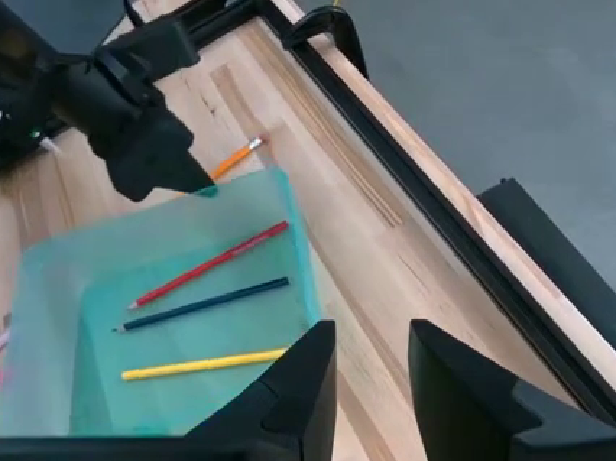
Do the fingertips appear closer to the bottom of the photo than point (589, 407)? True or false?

false

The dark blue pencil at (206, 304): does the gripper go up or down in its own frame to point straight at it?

down

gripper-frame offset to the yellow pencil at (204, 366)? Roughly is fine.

left 12 cm, down 17 cm and forward 25 cm

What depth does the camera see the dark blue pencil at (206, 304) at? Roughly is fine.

43 cm

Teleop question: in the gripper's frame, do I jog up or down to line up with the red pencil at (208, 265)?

down

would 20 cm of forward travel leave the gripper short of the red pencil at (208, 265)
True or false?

true

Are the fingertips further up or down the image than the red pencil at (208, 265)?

down

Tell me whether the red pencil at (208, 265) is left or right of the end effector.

left

